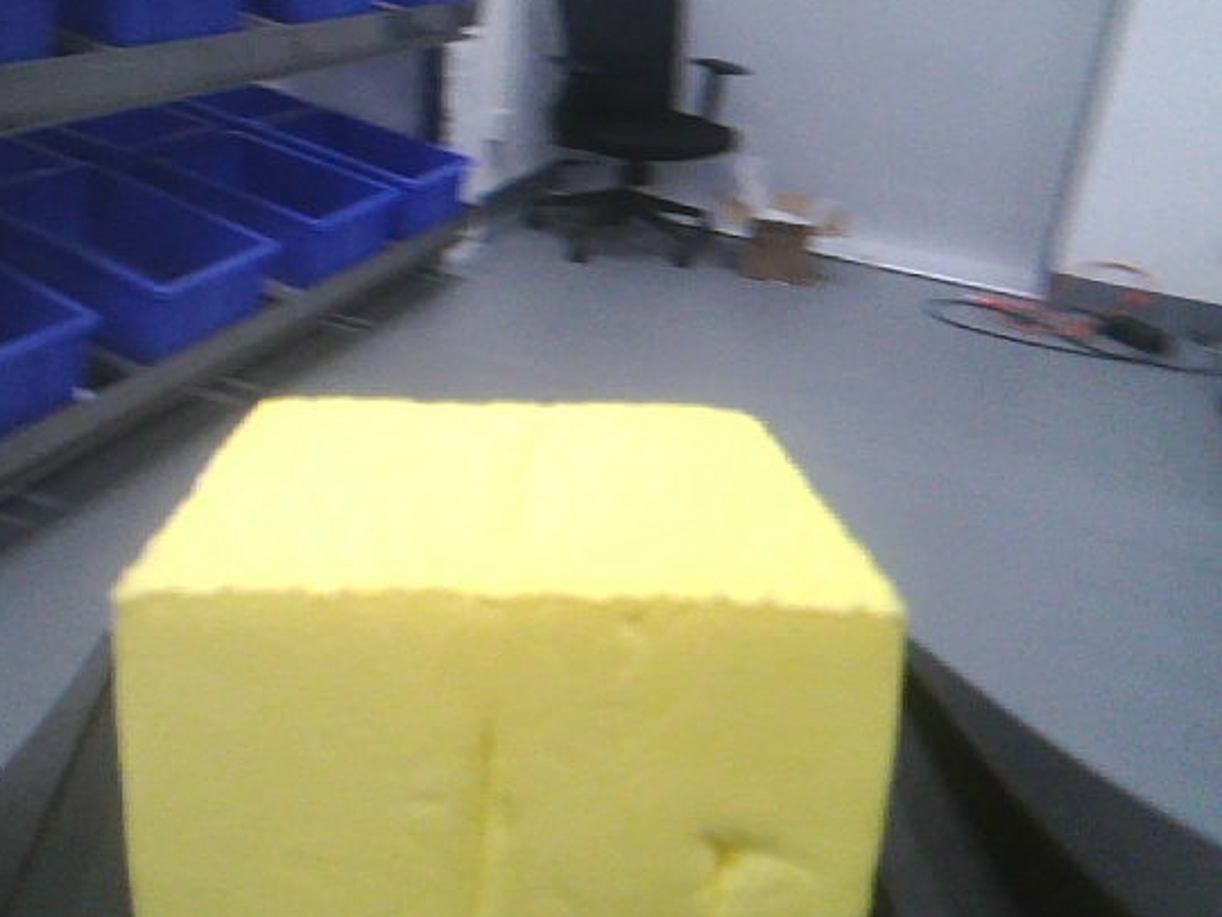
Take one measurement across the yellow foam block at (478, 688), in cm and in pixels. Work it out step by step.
True span: about 5.5 cm
Edge pixels: (116, 688), (899, 688)
Span in pixels = 899 - 116 = 783 px
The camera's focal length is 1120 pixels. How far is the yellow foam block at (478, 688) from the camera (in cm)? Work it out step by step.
Depth = focal length * true span / span in pixels = 1120 * 5.5 / 783 = 7.9 cm
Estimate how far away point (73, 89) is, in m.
1.710
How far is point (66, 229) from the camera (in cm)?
240.2
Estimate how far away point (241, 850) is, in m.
0.080
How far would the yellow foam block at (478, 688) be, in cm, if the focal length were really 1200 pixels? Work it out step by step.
Depth = focal length * true span / span in pixels = 1200 * 5.5 / 783 = 8.4 cm
